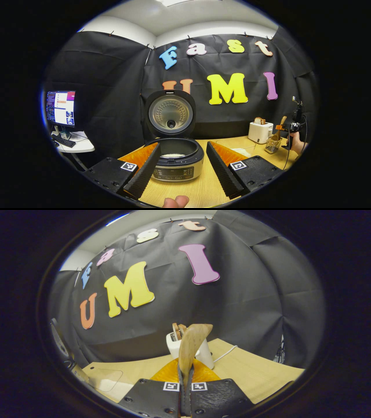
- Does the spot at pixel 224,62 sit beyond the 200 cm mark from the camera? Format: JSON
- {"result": false}
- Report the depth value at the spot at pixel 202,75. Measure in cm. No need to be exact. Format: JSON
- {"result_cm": 79}
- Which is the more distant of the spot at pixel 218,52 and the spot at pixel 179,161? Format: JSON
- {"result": "spot at pixel 218,52"}
